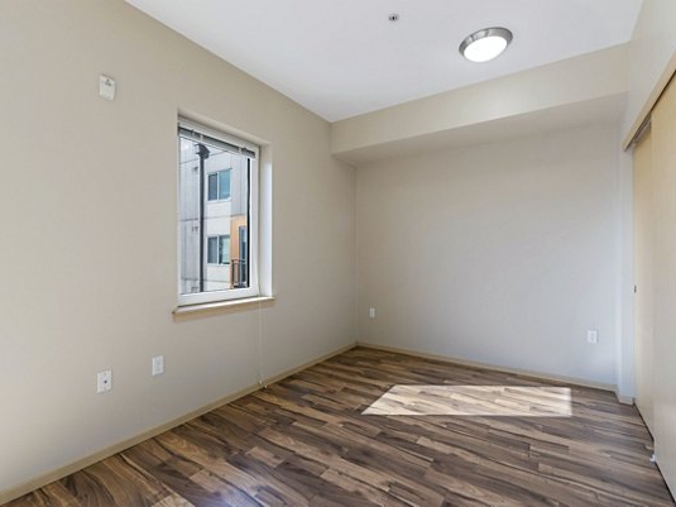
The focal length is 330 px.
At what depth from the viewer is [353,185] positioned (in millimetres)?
4103

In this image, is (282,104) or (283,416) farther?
(282,104)

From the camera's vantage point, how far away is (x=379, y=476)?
1.71 meters

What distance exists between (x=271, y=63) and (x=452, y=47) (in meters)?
1.36

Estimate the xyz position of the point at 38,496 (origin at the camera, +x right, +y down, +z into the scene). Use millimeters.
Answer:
(-1426, 1157, 1591)

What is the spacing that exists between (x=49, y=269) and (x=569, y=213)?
3.78 metres

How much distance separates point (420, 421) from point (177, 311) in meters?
1.82

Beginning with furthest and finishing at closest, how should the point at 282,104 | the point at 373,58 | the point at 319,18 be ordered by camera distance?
the point at 282,104, the point at 373,58, the point at 319,18

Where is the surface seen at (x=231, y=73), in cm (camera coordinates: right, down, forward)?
(-82, -140, 258)

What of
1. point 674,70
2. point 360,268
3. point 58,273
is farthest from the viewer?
point 360,268

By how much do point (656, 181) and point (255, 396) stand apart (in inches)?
119

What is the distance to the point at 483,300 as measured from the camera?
3354 mm

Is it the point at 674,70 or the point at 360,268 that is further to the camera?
the point at 360,268

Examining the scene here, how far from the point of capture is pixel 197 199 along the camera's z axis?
255 centimetres

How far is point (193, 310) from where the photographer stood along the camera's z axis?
232 centimetres

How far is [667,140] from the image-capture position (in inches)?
61.7

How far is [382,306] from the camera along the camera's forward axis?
157 inches

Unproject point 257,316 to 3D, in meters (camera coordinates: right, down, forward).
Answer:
(-0.69, 0.54, 2.84)

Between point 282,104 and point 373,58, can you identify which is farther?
point 282,104

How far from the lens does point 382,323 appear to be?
398cm

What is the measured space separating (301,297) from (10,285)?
2120 millimetres

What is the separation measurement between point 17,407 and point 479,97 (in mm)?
3608

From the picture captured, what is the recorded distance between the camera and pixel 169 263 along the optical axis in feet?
7.28
